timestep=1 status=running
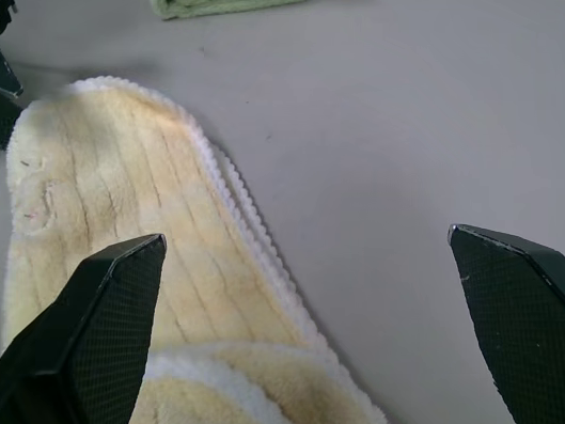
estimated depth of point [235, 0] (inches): 14.2
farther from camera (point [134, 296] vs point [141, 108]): point [141, 108]
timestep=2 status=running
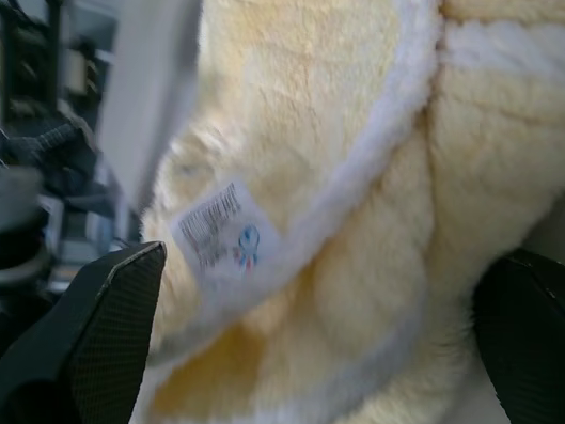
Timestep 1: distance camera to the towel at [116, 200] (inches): 8.3
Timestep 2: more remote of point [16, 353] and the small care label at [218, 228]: small care label at [218, 228]
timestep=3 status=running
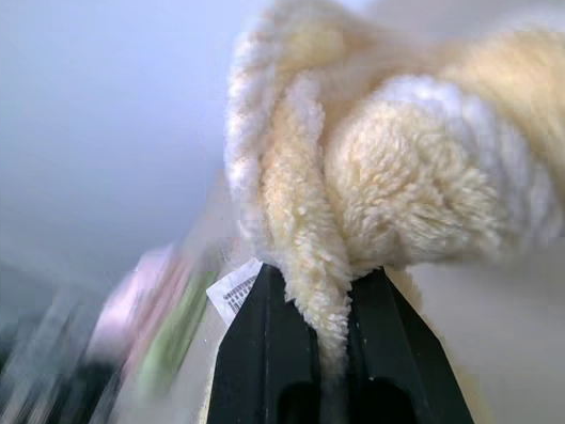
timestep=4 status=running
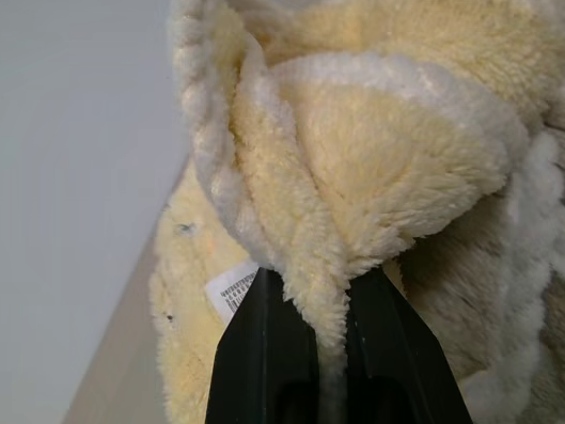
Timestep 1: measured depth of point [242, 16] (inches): 14.4
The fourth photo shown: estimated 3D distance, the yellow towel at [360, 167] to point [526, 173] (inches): 1.5
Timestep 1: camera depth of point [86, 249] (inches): 7.5
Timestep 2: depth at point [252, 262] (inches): 3.5
